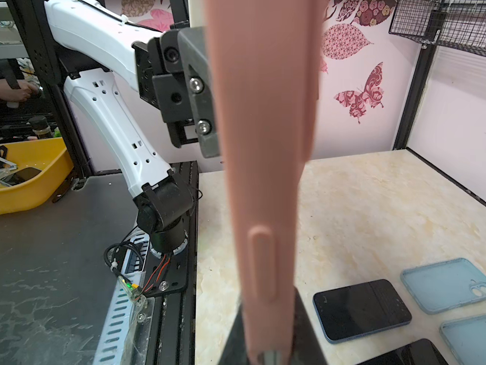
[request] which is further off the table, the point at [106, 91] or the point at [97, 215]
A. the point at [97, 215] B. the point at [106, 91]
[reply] B.
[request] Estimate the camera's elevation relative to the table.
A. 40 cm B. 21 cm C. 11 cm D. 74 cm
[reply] A.
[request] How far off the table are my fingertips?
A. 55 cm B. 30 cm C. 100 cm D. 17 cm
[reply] B.
